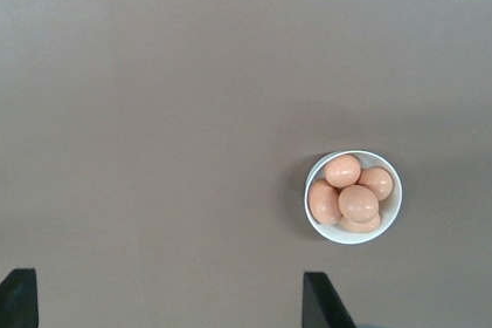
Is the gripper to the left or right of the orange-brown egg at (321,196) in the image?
left
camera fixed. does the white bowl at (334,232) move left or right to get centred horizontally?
left
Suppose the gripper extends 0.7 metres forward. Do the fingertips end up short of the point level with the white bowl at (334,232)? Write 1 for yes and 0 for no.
0
